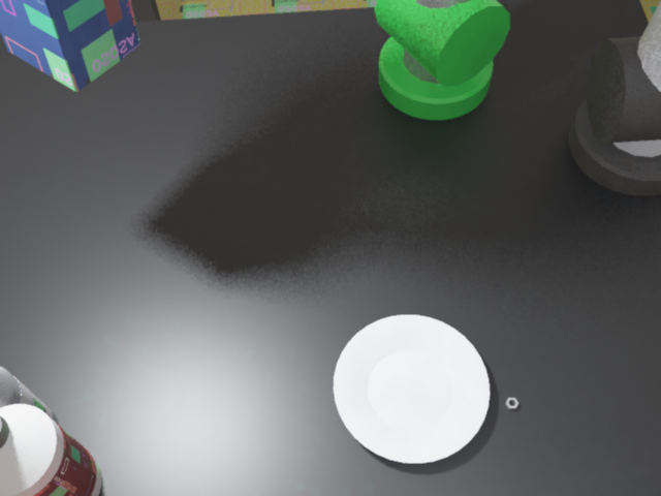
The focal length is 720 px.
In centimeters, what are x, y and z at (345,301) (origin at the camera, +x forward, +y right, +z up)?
(72.2, 1.5, -5.3)

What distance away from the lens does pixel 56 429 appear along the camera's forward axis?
552 mm

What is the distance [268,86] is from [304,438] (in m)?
0.433

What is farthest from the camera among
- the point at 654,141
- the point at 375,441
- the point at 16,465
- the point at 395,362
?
the point at 654,141

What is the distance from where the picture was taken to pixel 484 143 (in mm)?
820

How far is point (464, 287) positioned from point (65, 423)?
40.1cm

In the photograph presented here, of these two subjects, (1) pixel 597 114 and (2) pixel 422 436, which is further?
(1) pixel 597 114

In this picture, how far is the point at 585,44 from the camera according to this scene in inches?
35.19

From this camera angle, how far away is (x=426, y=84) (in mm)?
822

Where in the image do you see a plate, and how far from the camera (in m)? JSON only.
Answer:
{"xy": [411, 389], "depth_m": 0.669}

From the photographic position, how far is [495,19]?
75.2 centimetres

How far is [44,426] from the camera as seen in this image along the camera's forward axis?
1.780 ft

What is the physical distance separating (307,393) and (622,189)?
397mm

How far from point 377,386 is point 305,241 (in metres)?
0.177

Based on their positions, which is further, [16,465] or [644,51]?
[644,51]

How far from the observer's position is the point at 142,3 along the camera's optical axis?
156.5 centimetres

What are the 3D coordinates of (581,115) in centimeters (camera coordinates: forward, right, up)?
(79.1, 27.5, 14.5)

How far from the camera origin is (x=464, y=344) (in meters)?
0.677
